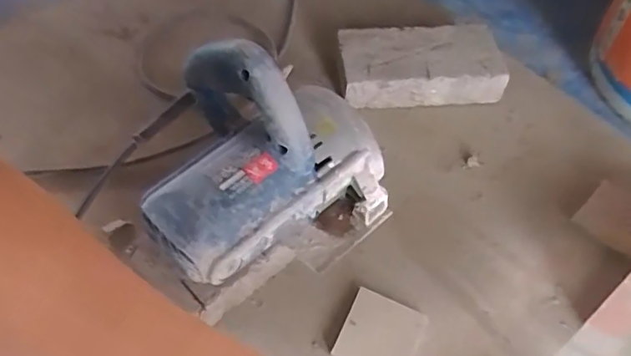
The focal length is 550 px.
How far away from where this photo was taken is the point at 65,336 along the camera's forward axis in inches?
9.37

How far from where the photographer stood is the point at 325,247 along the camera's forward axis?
19.59 inches

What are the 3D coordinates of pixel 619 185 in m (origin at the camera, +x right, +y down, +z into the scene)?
(0.344, 0.009, 0.617)

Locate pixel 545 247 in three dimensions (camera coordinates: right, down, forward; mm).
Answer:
(238, 72, 565)

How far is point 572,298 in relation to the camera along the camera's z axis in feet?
1.753

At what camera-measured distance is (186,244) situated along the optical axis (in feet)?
1.349

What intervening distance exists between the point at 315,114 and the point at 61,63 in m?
0.390

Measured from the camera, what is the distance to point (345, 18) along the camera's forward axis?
883mm

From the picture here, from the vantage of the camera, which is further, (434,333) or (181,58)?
(181,58)

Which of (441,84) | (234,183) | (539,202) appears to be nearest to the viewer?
(234,183)

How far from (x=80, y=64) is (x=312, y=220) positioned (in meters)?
0.386

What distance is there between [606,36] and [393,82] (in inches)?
12.86

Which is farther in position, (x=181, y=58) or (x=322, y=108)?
(x=181, y=58)

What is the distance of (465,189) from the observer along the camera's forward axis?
0.604 metres

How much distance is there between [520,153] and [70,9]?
620mm

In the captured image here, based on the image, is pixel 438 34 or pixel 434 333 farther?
pixel 438 34

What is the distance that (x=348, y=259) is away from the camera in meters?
0.543

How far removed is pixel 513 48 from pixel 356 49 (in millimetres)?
281

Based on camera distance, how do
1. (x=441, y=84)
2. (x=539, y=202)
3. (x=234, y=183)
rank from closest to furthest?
(x=234, y=183) < (x=539, y=202) < (x=441, y=84)

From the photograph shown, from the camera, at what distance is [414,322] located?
1.649 feet

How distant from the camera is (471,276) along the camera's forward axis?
53.6 centimetres

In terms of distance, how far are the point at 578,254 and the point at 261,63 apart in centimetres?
38.6

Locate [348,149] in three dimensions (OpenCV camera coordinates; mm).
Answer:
(29, -25, 482)
